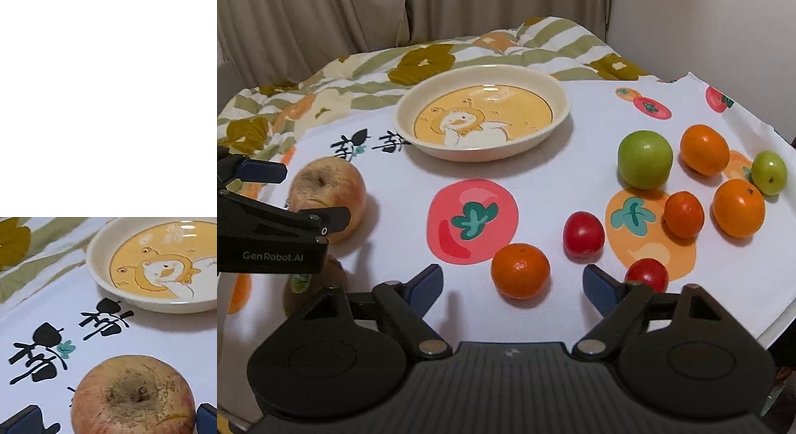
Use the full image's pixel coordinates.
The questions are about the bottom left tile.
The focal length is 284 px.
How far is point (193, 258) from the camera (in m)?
0.281
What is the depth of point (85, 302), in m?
0.288
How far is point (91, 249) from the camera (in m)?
0.285
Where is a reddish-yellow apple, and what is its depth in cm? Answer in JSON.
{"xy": [134, 415], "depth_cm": 13.3}
